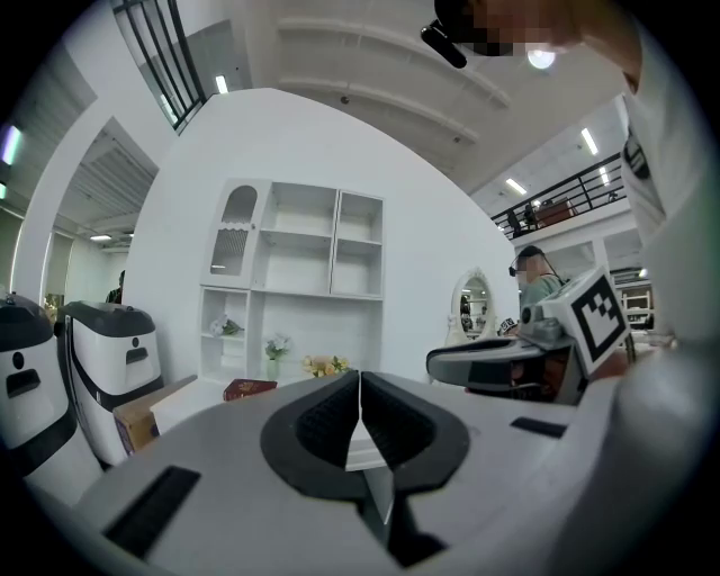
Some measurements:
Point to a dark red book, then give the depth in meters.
(251, 388), 0.64 meters
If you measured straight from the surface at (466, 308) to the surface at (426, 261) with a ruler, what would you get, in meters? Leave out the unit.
0.60
